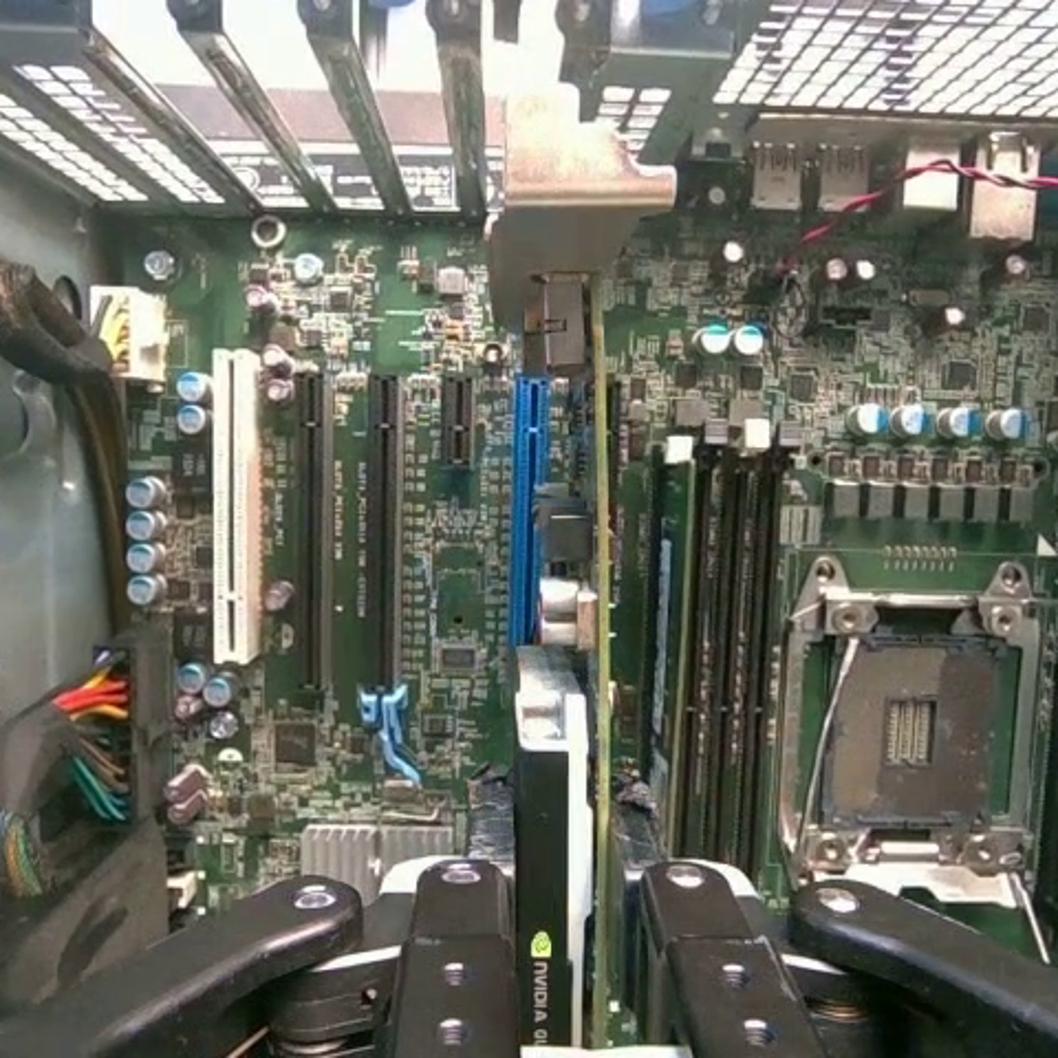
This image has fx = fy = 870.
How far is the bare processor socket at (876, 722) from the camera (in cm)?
26.5
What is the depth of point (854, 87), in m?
0.195
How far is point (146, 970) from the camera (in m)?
0.083
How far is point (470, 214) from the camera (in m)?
0.238
